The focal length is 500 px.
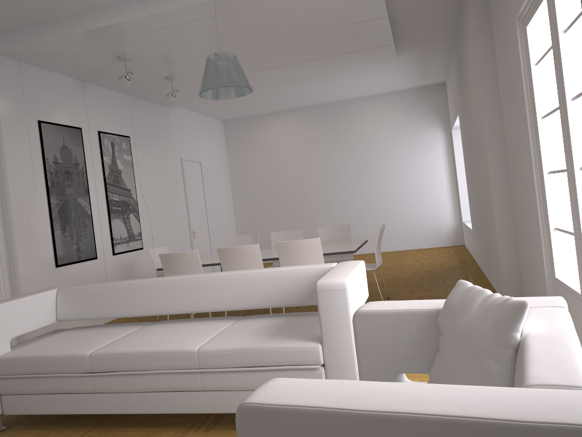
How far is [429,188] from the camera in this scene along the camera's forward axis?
10991 millimetres

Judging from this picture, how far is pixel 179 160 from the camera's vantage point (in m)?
9.80

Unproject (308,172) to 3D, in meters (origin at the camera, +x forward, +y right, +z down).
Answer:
(11.68, 0.40, -0.82)

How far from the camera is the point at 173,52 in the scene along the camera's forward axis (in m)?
6.18

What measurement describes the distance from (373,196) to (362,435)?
10411 mm

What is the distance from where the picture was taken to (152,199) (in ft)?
27.3

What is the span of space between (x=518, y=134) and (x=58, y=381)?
4.09 meters

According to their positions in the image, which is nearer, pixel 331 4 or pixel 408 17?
pixel 331 4

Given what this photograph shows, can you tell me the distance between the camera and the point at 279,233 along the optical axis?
7352mm

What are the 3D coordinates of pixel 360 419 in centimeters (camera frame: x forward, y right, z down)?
(107, 15, 45)

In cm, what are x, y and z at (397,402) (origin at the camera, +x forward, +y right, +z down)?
(108, 23, 42)

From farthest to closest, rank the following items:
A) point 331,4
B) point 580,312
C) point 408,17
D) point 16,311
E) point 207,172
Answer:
point 207,172
point 408,17
point 331,4
point 16,311
point 580,312

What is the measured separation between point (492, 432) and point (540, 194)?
3.24 meters

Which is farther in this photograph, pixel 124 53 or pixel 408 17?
pixel 408 17

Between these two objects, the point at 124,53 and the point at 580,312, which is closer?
the point at 580,312

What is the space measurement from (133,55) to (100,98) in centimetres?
145

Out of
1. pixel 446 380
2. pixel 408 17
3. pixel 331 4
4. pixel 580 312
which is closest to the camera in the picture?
pixel 446 380

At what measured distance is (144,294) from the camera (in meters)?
3.76

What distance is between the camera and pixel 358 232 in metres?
11.4

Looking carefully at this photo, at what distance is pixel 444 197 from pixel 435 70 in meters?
2.79

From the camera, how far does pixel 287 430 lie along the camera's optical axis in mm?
1145

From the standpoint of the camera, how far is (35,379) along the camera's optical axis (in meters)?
3.28

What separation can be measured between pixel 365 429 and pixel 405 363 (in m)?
0.94
